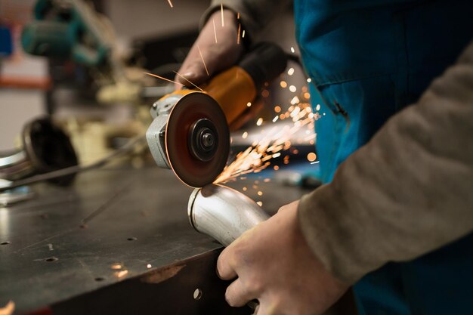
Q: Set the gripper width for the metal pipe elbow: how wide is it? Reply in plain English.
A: The estimated width of the metal pipe elbow is 2.7 in.
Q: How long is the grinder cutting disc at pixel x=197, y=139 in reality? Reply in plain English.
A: A ruler laid along the grinder cutting disc at pixel x=197, y=139 would read about 4.9 in.
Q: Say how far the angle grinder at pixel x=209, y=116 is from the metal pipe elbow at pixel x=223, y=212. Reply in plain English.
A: The segment joining the angle grinder at pixel x=209, y=116 and the metal pipe elbow at pixel x=223, y=212 has a length of 5.4 in.
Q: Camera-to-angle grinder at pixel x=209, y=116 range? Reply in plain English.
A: From where the picture was taken, the angle grinder at pixel x=209, y=116 is about 27.7 in away.
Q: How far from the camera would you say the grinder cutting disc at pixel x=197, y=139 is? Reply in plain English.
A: The estimated depth of the grinder cutting disc at pixel x=197, y=139 from the camera is 26.7 in.
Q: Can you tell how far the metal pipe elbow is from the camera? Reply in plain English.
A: By my estimate, the metal pipe elbow is 25.7 in from the camera.
